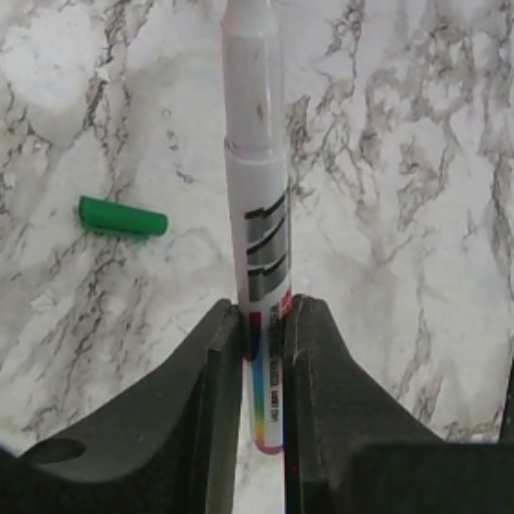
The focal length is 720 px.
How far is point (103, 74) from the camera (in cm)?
35.9
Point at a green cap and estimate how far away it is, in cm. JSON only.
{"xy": [103, 217], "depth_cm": 32.3}
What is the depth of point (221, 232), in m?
0.37
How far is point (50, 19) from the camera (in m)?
0.35
